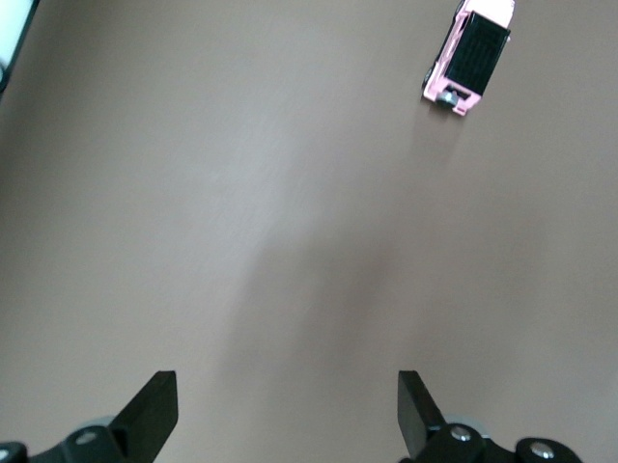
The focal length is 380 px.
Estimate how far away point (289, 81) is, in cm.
37.6
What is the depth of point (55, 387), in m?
0.376
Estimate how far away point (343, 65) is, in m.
0.379
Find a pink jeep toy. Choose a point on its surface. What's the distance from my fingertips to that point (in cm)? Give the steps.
Where the fingertips would meet: at (288, 377), depth ≈ 16.4 cm
Pink jeep toy: at (456, 81), depth ≈ 33.9 cm
Forward = object depth − fingertip depth = 33.9 − 16.4 = 17.5 cm
Right of the fingertips ≈ 14.2 cm
Down from the fingertips ≈ -20.3 cm
Total distance = √(forward² + right² + down²) = √(17.5² + 14.2² + (-20.3)²) = 30.3 cm
